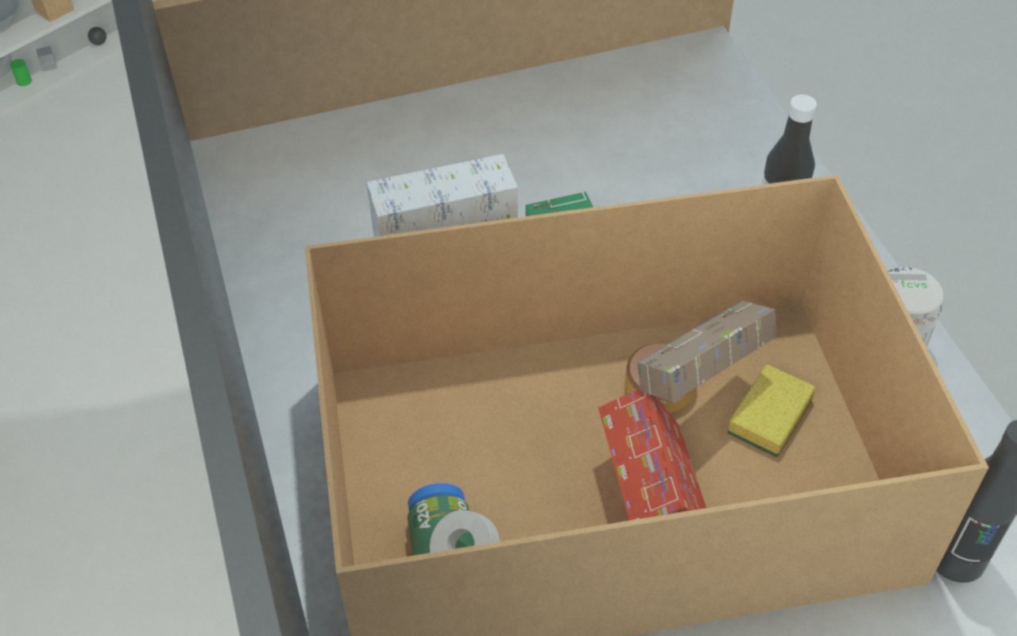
(1) From the camera's viewpoint, is the spot at (777, 173) closer in than the spot at (625, 583)?
Solution: Nope
(2) Say the depth of the box at (650, 457). A rough figure will do. Don't use digits.
Solution: Four feet
(3) Which object, the sponge at (771, 410) or the spot at (415, 617), has more distance to the camera?
Solution: The sponge at (771, 410)
(4) Need the closer of the spot at (1015, 490) and the spot at (987, 447) to the camera.
Solution: The spot at (1015, 490)
(5) Give me the range from the camera to the spot at (972, 571). A rough figure will do. Don't use digits.
Solution: Four feet
(6) I'm checking: the spot at (752, 585) further than 2 feet from the camera?
Solution: Yep
